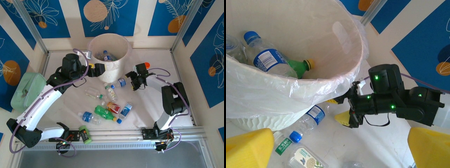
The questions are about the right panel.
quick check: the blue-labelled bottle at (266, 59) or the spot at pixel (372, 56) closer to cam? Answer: The blue-labelled bottle at (266, 59) sits closer.
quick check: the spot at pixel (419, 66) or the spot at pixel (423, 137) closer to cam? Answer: The spot at pixel (423, 137) sits closer.
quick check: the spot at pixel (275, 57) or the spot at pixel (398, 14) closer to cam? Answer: The spot at pixel (275, 57) sits closer.
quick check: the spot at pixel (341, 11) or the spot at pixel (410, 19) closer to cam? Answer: The spot at pixel (341, 11) sits closer.
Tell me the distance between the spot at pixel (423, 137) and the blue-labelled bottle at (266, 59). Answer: Looks like 286 mm.
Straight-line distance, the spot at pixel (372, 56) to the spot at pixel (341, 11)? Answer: Somewhere around 576 mm.
